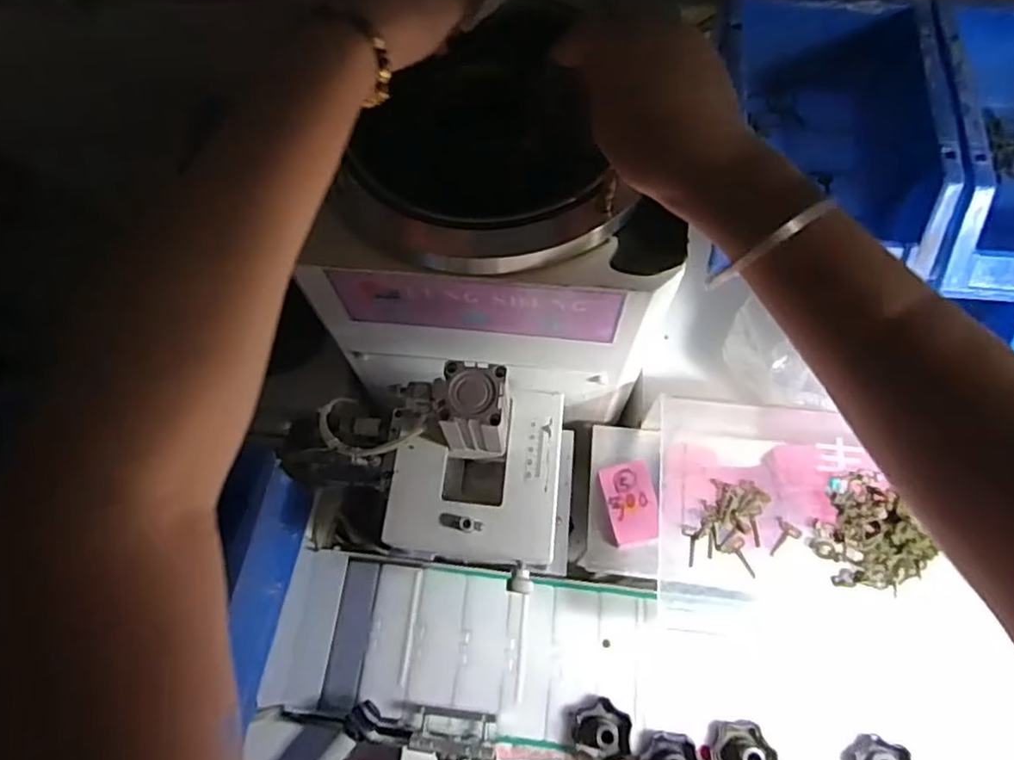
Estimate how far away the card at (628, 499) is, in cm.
56.9
